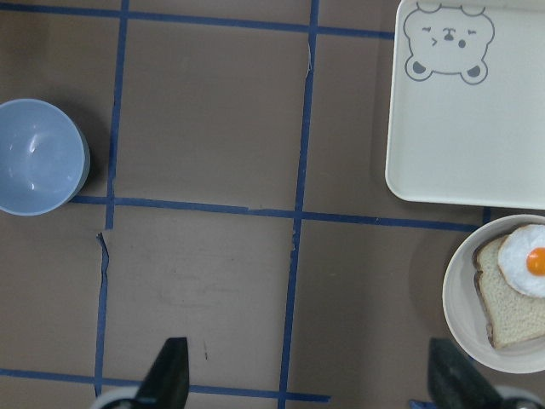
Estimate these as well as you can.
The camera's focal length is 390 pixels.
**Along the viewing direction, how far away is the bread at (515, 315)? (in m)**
0.489 m from the camera.

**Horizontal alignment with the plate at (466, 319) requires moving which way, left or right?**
The answer is right.

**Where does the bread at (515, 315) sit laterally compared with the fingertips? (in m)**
0.284 m right to line up with the bread at (515, 315).

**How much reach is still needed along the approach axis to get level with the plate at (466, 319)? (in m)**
The plate at (466, 319): 0.332 m.

